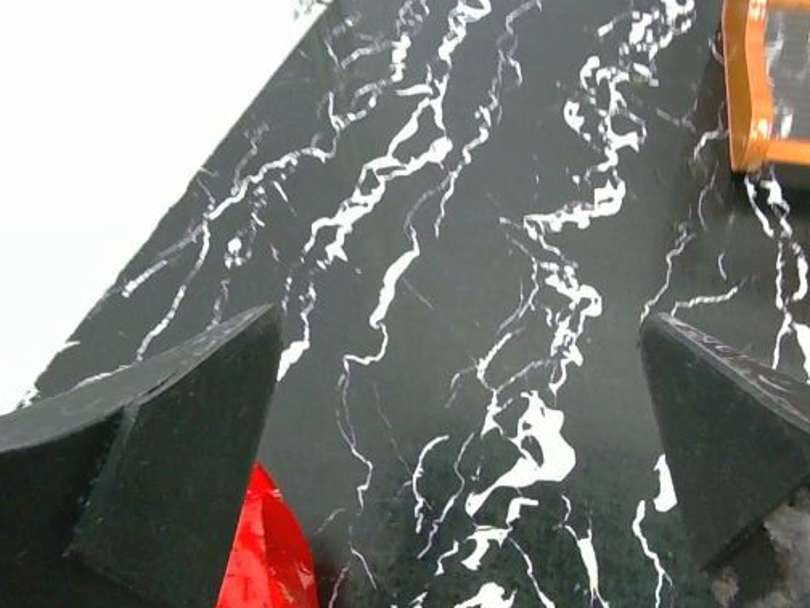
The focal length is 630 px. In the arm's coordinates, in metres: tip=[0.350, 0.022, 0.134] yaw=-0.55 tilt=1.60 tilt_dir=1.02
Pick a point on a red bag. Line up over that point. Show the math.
Red bag: pixel (267, 592)
Going straight down, the gripper lands at: (480, 516)
Gap right in the image ≈ -0.058 m
Gap up in the image ≈ -0.041 m
Image right, in the arm's axes = (cos(yaw), sin(yaw)) = (cos(-0.55), sin(-0.55)) = (0.853, -0.523)
Image up, in the arm's axes = (-sin(yaw), cos(yaw)) = (0.523, 0.853)
Move = gap right × image right + gap up × image up = -0.058 × (0.853, -0.523) + (-0.041) × (0.523, 0.853) = (-0.071, -0.005) m
Target = tip + move = (0.350, 0.022) + (-0.071, -0.005) = (0.279, 0.017) m
Length of the move = √((-0.071)² + (-0.005)²) = 0.071 m
Lined up already (within 0.02 m)? 0.071 ≥ 0.02, so no
